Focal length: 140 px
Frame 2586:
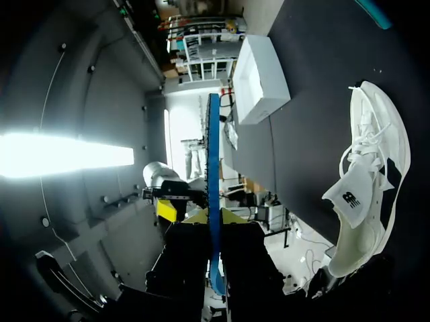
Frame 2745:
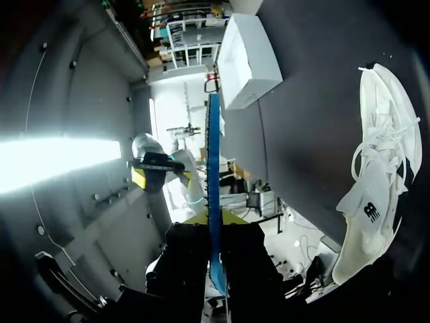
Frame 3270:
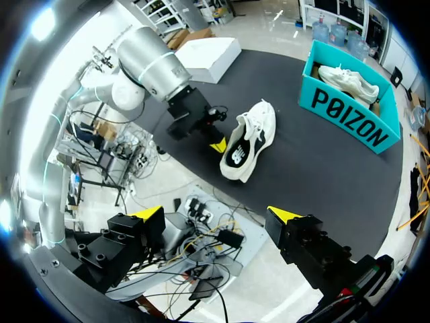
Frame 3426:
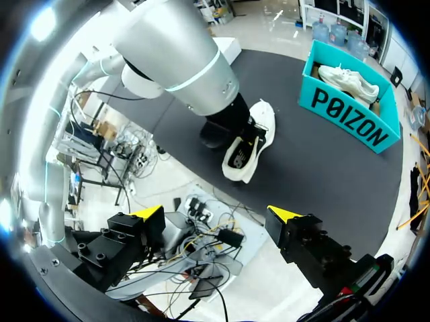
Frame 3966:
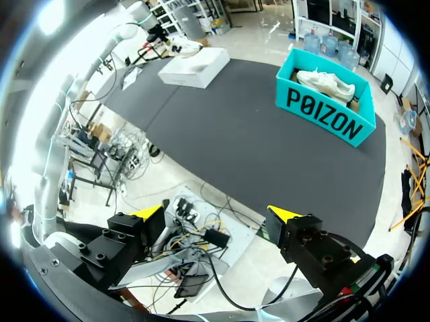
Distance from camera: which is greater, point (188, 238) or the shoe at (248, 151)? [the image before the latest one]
point (188, 238)
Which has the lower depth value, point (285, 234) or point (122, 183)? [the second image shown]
point (285, 234)
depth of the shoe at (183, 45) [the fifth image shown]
0.59 m
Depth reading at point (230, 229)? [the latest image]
1.03 m
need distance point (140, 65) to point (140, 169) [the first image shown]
3.15 m
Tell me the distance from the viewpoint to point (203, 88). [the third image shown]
0.64 m
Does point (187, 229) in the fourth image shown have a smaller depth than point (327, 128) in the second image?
no
